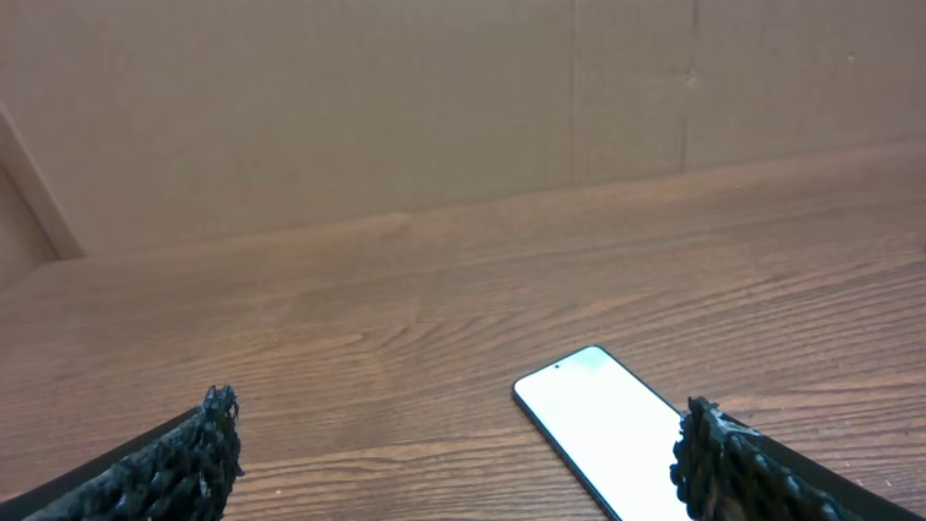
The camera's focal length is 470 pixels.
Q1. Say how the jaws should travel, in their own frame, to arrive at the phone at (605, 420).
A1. 3.4 inches to the right, 5.5 inches down and 5.6 inches forward

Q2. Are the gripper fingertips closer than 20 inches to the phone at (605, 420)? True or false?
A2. true

